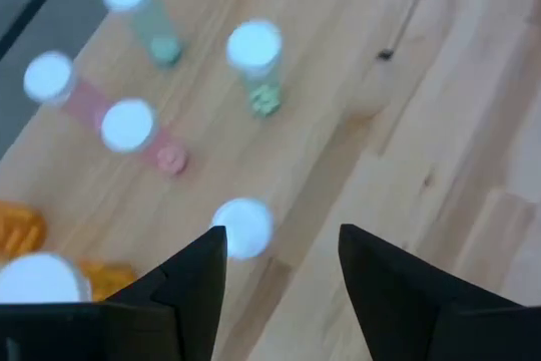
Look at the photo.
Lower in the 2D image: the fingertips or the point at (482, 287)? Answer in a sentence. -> The point at (482, 287) is lower in the 2D image.
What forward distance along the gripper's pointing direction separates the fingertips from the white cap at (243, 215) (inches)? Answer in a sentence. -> Only counting the approach direction, the white cap at (243, 215) is forward of the fingertip plane by 1.2 inches.
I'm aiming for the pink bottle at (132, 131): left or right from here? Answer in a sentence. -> To grasp the pink bottle at (132, 131), the jaws have to slide left.
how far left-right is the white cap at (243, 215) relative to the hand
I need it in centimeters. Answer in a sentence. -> Seen from the wrist camera, the white cap at (243, 215) is offset from the fingertips by 1.4 centimeters to the left.
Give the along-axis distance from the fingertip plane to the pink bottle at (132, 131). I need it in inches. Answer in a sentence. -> Counting only the direction the gripper points, the pink bottle at (132, 131) is ahead of the jaw tips by 2.3 inches.
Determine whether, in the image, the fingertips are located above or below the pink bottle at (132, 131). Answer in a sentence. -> The fingertips appear below the pink bottle at (132, 131) in the image.
